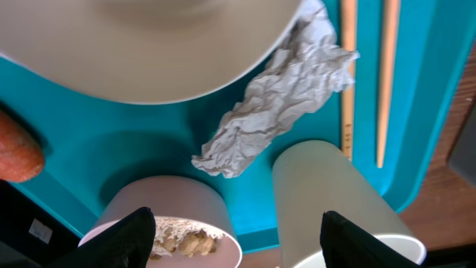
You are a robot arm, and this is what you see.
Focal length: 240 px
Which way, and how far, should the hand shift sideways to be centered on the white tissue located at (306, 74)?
3.4 cm to the right
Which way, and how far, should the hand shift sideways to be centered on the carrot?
13.0 cm to the left
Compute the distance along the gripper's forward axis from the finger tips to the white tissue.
4.8 cm
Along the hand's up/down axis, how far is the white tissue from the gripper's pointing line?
4.7 cm up
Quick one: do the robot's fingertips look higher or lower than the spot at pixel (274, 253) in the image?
higher
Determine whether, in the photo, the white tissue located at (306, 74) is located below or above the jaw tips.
above
